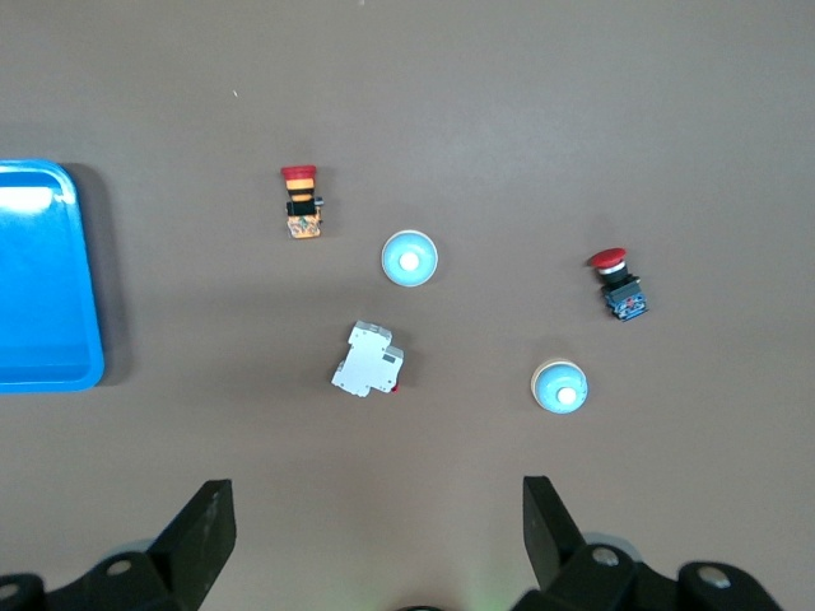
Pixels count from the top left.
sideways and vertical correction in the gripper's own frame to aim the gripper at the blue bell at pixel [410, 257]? 1.5 cm right, then 7.0 cm up
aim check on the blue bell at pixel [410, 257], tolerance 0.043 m no
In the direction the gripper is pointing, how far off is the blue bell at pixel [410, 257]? roughly 37.7 cm
